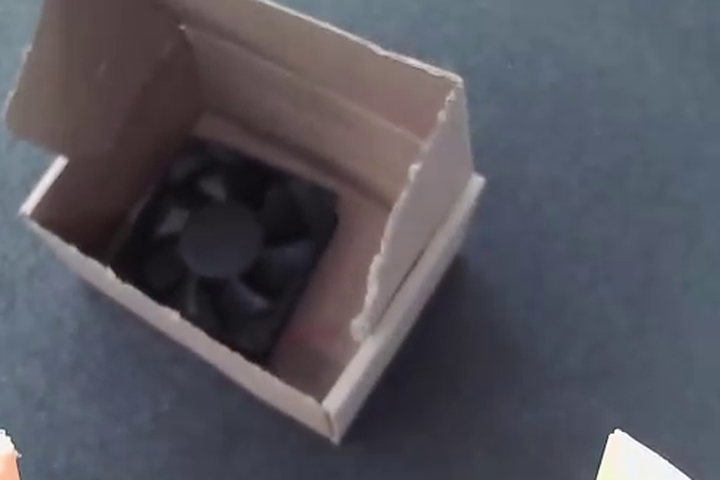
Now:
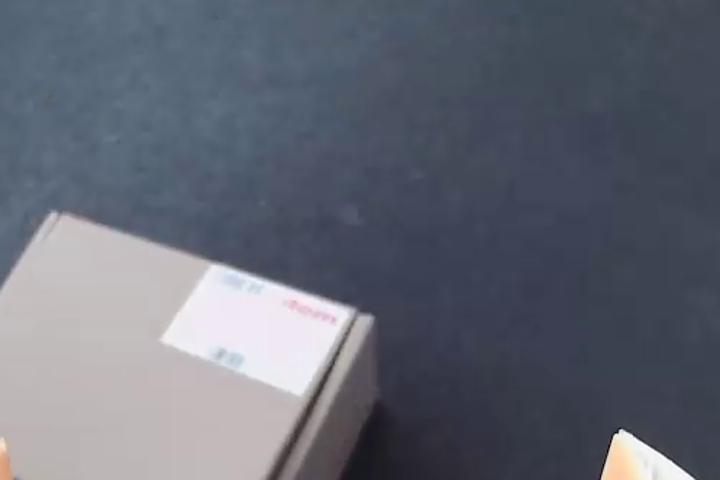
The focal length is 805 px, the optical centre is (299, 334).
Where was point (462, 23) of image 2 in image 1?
out of view
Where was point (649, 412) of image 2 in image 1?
[700, 320]
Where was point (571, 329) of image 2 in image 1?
[644, 226]
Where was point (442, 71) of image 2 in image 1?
out of view
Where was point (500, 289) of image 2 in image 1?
[586, 172]
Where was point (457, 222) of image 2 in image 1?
[555, 100]
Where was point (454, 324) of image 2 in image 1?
[540, 194]
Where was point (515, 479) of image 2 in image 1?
[575, 352]
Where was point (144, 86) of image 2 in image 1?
out of view
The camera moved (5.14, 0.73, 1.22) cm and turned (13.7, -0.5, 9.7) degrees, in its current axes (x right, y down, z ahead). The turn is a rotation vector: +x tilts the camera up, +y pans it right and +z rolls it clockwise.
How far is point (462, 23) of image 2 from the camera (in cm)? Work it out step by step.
Same point in image 1: out of view, so can't triangulate
Depth: about 54.7 cm
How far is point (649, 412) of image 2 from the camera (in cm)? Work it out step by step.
Same point in image 1: (700, 320)
Lens distortion: too large to triangulate
Depth: about 39.2 cm
